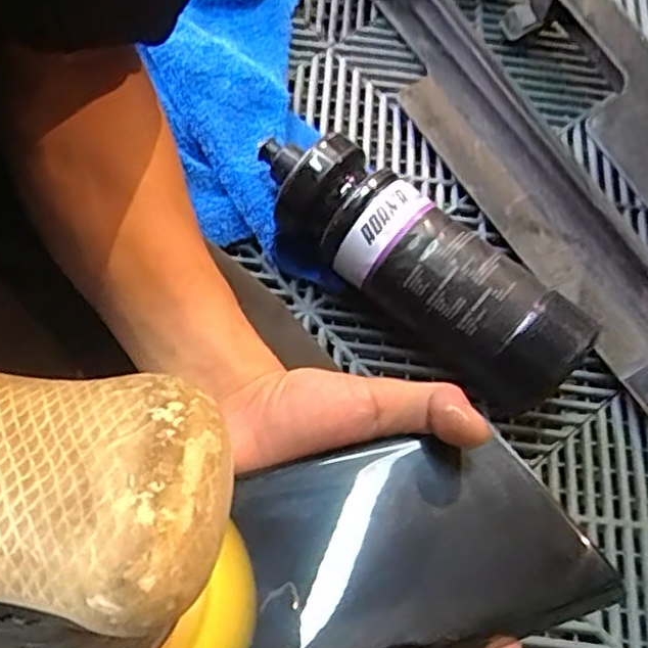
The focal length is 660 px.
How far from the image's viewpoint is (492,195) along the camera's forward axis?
0.587m

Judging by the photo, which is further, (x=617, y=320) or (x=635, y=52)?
(x=635, y=52)

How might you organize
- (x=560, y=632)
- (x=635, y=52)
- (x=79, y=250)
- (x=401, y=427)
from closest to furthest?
(x=401, y=427) → (x=79, y=250) → (x=560, y=632) → (x=635, y=52)

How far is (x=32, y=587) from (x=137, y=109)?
283 mm

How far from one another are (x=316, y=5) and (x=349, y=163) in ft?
0.882

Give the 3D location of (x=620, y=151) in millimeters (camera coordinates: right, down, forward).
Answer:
(241, -137, 612)

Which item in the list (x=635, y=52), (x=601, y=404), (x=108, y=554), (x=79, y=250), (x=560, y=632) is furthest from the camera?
(x=635, y=52)

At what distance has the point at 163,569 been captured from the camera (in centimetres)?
12.7

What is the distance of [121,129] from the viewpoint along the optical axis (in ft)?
1.138

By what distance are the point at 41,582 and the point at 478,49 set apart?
62.3cm

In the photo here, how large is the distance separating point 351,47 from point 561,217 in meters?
0.253

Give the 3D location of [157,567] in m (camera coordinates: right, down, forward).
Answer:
(-0.034, 0.050, 0.127)

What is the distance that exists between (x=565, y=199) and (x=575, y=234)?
1.35 inches

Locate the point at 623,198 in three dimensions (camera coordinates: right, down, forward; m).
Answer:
(0.252, -0.101, 0.626)

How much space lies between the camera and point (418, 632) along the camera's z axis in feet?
0.824

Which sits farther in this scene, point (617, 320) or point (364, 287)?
point (617, 320)

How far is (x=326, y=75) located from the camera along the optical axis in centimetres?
65.1

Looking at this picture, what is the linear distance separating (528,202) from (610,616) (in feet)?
1.087

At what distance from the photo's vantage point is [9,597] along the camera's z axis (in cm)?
13.1

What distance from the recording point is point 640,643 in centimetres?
45.1

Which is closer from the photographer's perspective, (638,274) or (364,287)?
(364,287)

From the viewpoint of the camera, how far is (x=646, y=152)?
59.7 cm

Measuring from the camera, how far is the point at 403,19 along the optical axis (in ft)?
2.260
